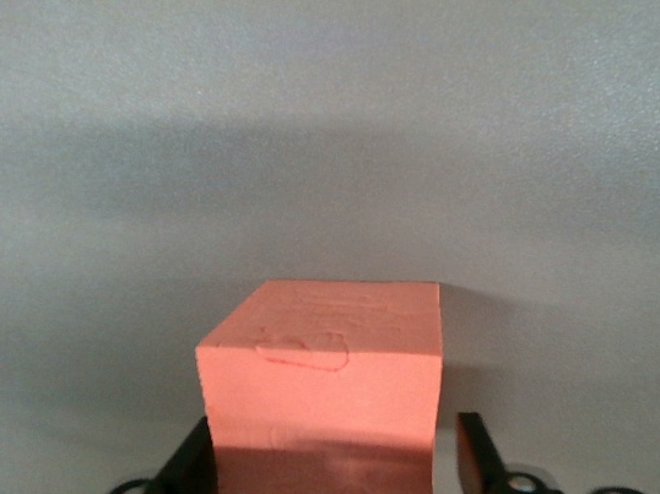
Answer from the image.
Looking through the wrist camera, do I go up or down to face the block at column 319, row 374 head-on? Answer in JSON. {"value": "up"}
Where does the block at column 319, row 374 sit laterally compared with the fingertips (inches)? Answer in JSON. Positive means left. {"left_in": 0.1}
